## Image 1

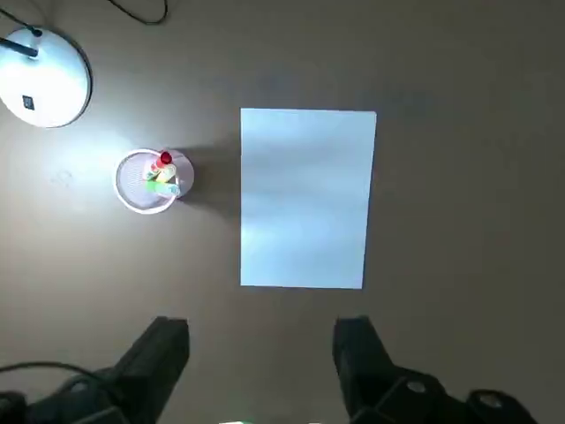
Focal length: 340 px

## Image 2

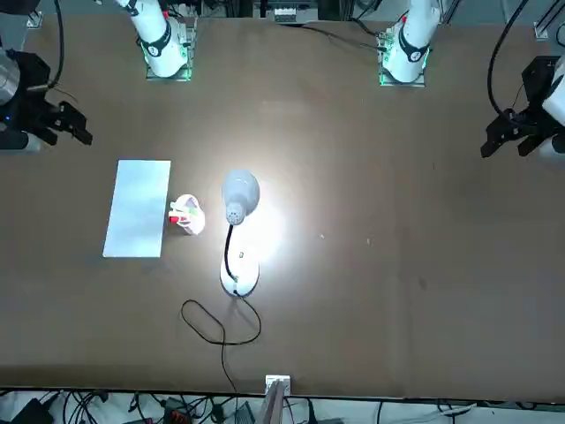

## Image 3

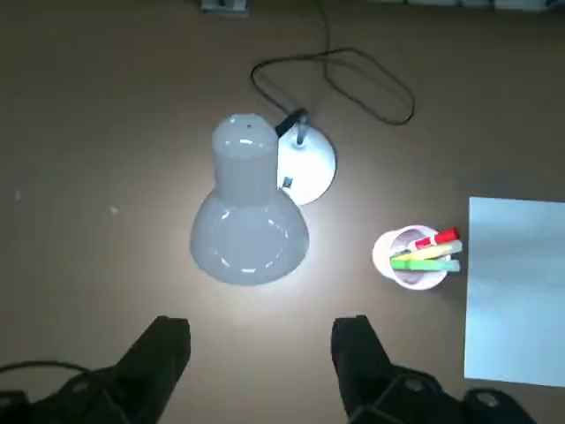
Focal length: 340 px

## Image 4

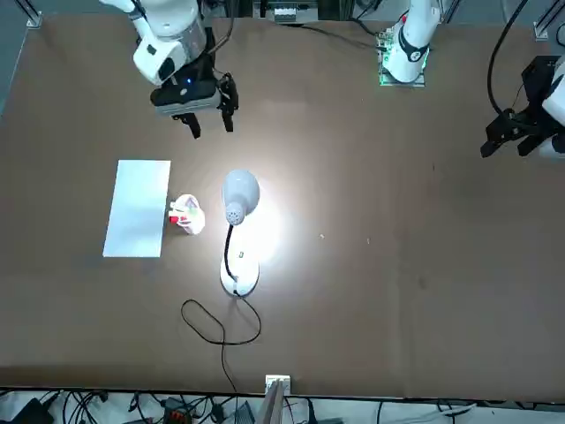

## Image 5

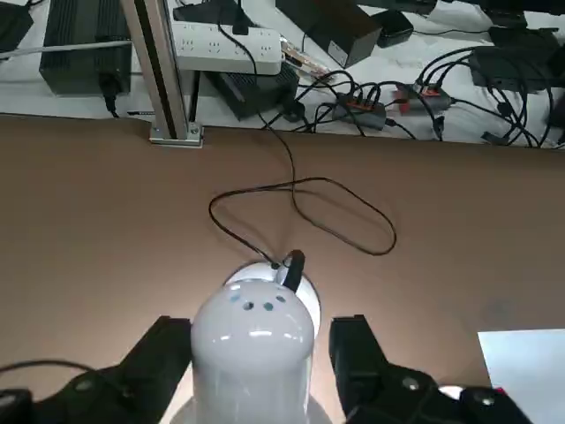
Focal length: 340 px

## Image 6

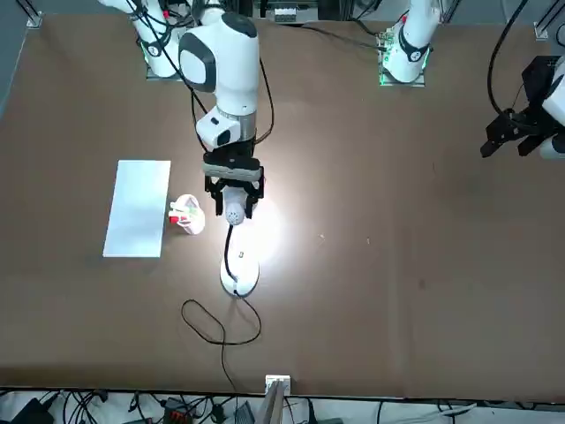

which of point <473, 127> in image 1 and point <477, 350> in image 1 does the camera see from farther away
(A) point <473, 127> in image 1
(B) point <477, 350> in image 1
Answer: (B)
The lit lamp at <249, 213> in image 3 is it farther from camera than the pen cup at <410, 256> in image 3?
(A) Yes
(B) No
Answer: (B)
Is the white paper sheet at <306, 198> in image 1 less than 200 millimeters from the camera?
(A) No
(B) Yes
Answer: (A)
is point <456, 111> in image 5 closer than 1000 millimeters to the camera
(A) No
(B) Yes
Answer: (B)
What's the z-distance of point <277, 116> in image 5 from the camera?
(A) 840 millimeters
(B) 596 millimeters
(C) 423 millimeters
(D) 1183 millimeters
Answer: (B)
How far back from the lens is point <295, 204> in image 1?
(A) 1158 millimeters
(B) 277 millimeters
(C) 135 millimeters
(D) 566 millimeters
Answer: (D)
